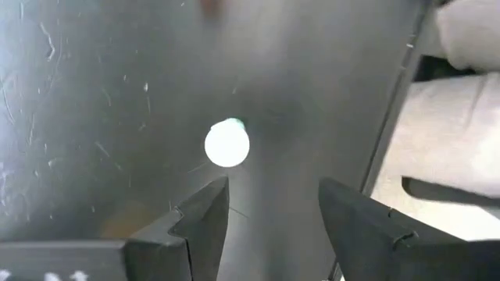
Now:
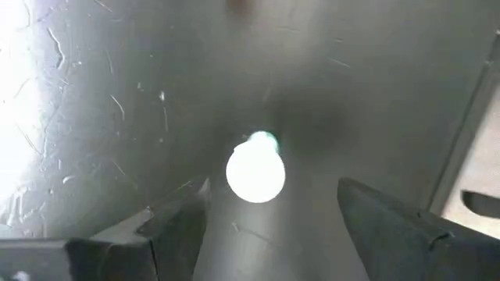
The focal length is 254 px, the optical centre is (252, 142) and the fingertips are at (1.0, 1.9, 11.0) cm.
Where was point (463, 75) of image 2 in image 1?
[386, 75]
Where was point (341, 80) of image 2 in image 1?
[296, 79]
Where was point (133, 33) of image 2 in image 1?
[119, 30]
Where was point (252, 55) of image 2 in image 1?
[224, 53]
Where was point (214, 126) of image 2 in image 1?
[190, 114]
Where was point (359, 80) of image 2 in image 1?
[310, 79]
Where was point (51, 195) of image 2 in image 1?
[36, 177]
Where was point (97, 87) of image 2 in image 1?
[85, 77]
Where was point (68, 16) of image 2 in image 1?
[59, 13]
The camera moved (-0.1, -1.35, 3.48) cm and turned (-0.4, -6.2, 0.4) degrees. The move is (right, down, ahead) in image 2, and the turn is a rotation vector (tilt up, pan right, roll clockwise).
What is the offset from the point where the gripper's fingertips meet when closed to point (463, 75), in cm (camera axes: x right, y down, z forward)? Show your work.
Match in image 1: (386, 75)
Lens distortion: small
Corrected for the turn = (386, 75) rotated by (0.4, 6.2, -0.4) degrees = (423, 67)
Parallax in x = 423 − 463 = -40 px
Pixels from centre = 423 − 252 = 171 px
Depth = (focal length × move right − pixels from centre × move ahead) ÷ parallax = (254 × (-0.1) − 171 × 3.48) ÷ (-40) = (-25.4 − 595.08) ÷ (-40) = -620.48 ÷ (-40) = 15.5 cm
Right of the camera ≈ 13.1 cm
Down from the camera ≈ -4.2 cm
From the fingertips = (right, down, depth) − fingertips = (13.1, -4.2, 15.5) − (1.0, 1.9, 11.0) = (12.1, -6.1, 4.5) cm
Between the fingers? no
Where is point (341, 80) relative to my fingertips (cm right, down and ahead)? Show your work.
Match in image 1: (296, 79)
Lens distortion: small
Corrected for the turn = (296, 79) rotated by (0.4, 6.2, -0.4) degrees = (325, 75)
Parallax in x = 325 − 341 = -16 px
Pixels from centre = 325 − 252 = 73 px
Depth = (focal length × move right − pixels from centre × move ahead) ÷ parallax = (254 × (-0.1) − 73 × 3.48) ÷ (-16) = (-25.4 − 254.04) ÷ (-16) = -279.44 ÷ (-16) = 17.5 cm
Right of the camera = (x − centre x) × depth ÷ focal length = (341 − 252) × 17.5 ÷ 254 = 6.1 cm
Down from the camera = (y − centre y) × depth ÷ focal length = (80 − 142) × 17.5 ÷ 254 = -4.3 cm
From the fingertips = (right, down, depth) − fingertips = (6.1, -4.3, 17.5) − (1.0, 1.9, 11.0) = (5.1, -6.2, 6.5) cm
Between the fingers? no
